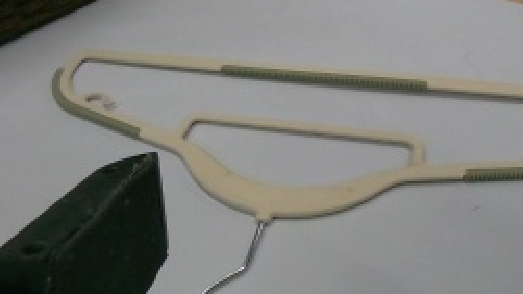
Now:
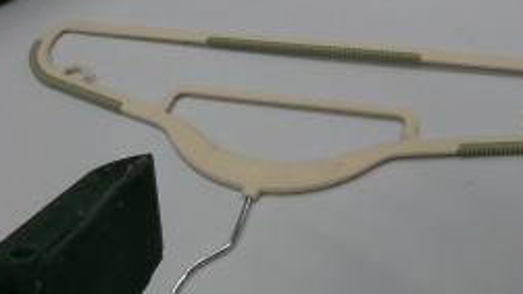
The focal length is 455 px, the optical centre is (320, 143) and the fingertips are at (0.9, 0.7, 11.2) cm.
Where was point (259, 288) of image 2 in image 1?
out of view
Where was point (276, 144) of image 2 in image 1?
[287, 170]
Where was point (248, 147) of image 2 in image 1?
[261, 172]
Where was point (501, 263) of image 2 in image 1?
[506, 283]
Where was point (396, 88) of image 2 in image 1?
[404, 115]
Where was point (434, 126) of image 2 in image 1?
[441, 152]
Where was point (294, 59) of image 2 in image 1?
[305, 86]
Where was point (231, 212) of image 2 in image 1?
[245, 235]
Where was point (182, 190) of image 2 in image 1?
[197, 214]
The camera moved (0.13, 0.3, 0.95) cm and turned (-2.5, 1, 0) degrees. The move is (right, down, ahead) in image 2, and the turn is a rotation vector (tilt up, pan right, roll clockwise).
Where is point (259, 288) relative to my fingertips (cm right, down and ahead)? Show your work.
Same point in image 1: out of view, so can't triangulate
Estimated depth ≈ 19.6 cm
Right of the camera = (x − centre x) × depth ÷ focal length = (259 − 320) × 19.6 ÷ 455 = -2.6 cm
Down from the camera = (y − centre y) × depth ÷ focal length = (288 − 143) × 19.6 ÷ 455 = 6.2 cm
From the fingertips = (right, down, depth) − fingertips = (-2.6, 6.2, 19.6) − (0.9, 0.7, 11.2) = (-3.5, 5.5, 8.4) cm
If I closed now, would that point be between the fingertips? no
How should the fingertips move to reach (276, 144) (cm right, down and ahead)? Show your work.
Same point in image 1: (287, 170)
Lens distortion: small
With the camera's turn undone = (287, 170) rotated by (2.5, -1, 0) degrees = (279, 150)
Parallax in y = 150 − 144 = 6 px, too small to triangulate
Estimated depth ≈ 25.4 cm
Right of the camera = (x − centre x) × depth ÷ focal length = (276 − 320) × 25.4 ÷ 455 = -2.5 cm
Down from the camera = (y − centre y) × depth ÷ focal length = (144 − 143) × 25.4 ÷ 455 = 0.1 cm
From the fingertips = (right, down, depth) − fingertips = (-2.5, 0.1, 25.4) − (0.9, 0.7, 11.2) = (-3.4, -0.6, 14.2) cm
If I closed now, would that point be between the fingertips? no
